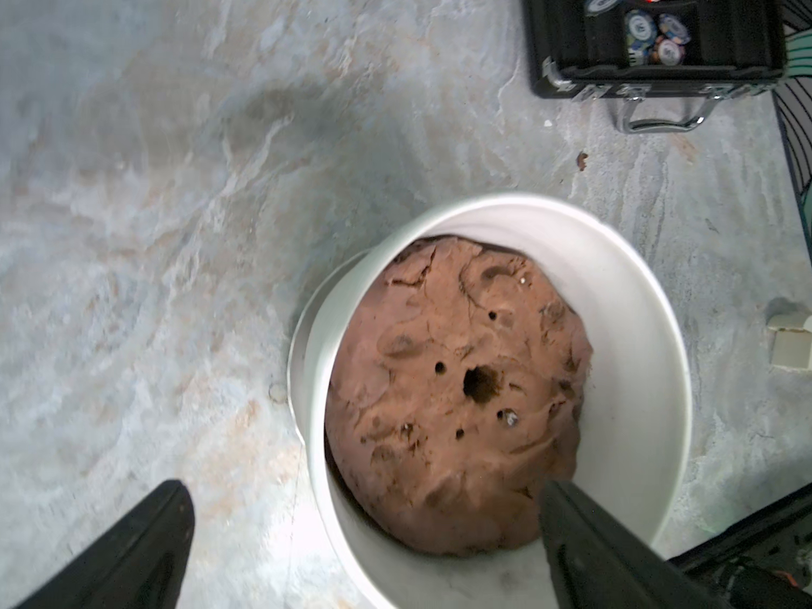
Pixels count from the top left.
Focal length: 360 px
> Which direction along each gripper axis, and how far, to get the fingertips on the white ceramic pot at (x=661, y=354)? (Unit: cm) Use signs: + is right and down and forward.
(16.1, 3.1, 9.9)
